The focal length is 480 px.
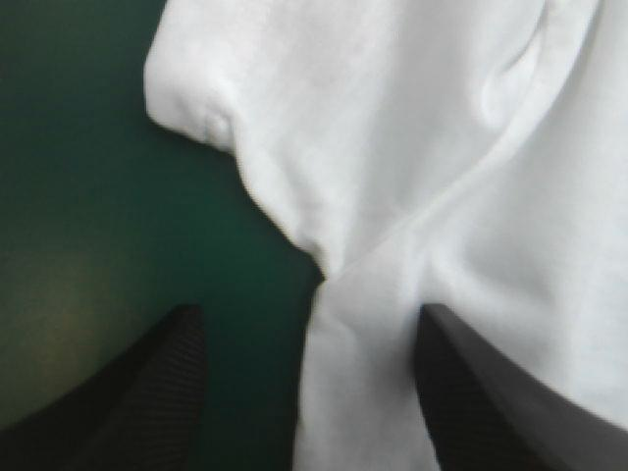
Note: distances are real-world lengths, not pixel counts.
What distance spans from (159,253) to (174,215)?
11 mm

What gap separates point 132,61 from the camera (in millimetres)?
127

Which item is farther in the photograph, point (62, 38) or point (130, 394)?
point (62, 38)

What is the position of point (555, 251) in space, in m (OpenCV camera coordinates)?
(0.064, 0.010, 0.127)

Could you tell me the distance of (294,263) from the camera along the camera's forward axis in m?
0.129

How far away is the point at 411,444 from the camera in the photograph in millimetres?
127

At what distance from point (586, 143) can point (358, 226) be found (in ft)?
0.213

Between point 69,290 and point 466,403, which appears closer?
point 466,403

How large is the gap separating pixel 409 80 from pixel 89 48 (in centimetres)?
8.4

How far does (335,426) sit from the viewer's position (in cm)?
12.4

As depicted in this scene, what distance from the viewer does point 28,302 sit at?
12.4 centimetres

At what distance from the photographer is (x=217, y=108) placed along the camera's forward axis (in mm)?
123

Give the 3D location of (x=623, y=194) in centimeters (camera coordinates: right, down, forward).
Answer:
(8.5, -0.5, 13.3)

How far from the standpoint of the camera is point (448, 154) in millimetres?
125

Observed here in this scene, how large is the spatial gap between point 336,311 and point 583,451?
0.066 metres

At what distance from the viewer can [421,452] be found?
12.7cm

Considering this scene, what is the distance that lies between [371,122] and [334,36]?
0.97 inches

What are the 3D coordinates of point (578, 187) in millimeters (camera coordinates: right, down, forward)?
(71, -6, 130)

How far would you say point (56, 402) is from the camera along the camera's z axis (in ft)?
0.250

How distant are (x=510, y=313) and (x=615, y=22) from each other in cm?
8.5

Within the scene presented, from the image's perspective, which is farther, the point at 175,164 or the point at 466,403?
the point at 175,164
